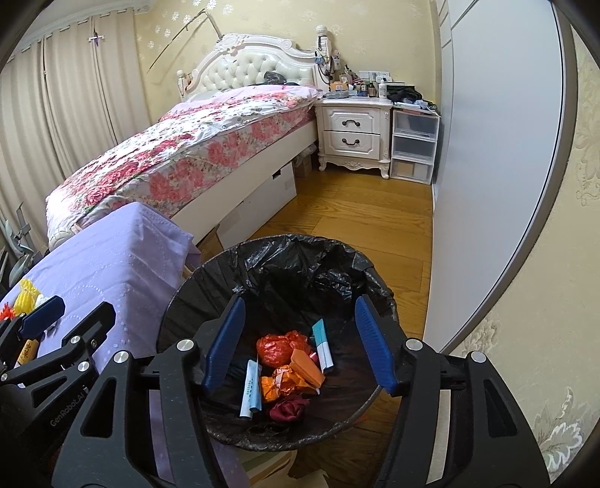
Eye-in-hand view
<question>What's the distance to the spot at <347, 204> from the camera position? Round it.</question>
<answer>about 137 cm</answer>
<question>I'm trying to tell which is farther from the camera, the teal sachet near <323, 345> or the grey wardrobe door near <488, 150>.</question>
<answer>the grey wardrobe door</answer>
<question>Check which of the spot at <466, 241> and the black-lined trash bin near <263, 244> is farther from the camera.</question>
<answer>the spot at <466, 241></answer>
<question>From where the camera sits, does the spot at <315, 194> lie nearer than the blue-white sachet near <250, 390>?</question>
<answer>nope</answer>
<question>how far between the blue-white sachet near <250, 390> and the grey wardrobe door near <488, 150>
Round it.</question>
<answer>about 63 cm</answer>
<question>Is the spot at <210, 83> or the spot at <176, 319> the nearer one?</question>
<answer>the spot at <176, 319></answer>
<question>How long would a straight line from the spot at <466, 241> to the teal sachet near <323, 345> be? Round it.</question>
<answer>about 45 cm</answer>
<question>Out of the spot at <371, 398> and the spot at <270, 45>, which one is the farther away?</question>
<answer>the spot at <270, 45></answer>
